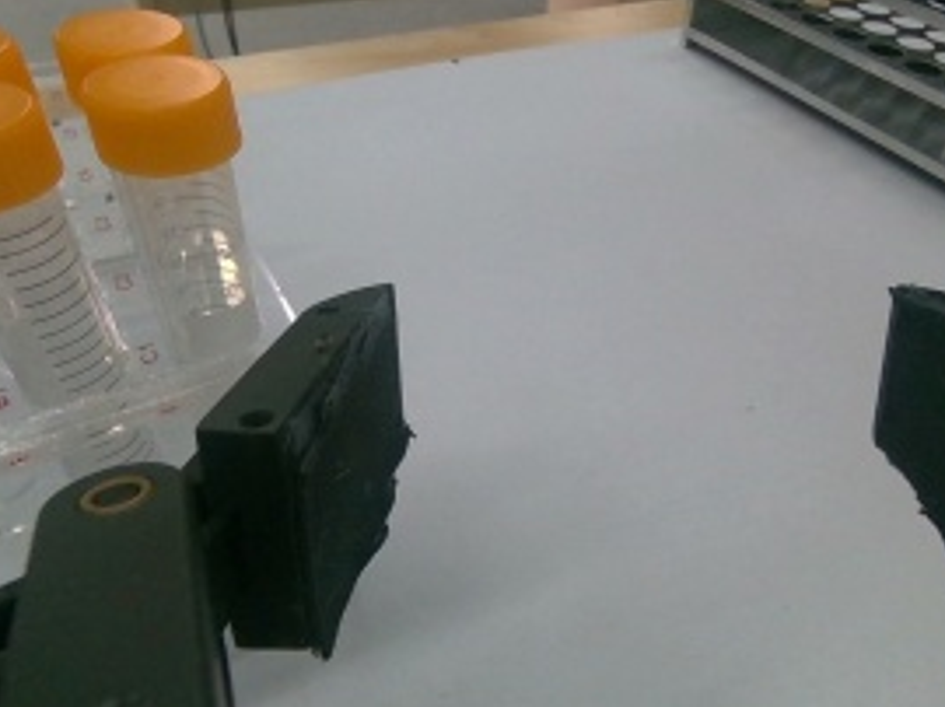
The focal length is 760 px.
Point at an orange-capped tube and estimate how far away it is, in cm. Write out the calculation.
Pixel: (113, 36)
Endpoints: (59, 64), (173, 18)
Apparent size = √((173 − 59)² + (64 − 18)²) = 123 px
Actual size ≈ 2.0 cm
Depth = focal length × actual size / apparent size = 760 × 2.0 / 123 = 12.4 cm
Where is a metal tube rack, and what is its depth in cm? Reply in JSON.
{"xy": [855, 15], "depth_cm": 39.5}
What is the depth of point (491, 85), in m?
0.41
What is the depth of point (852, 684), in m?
0.18
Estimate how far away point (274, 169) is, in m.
0.33
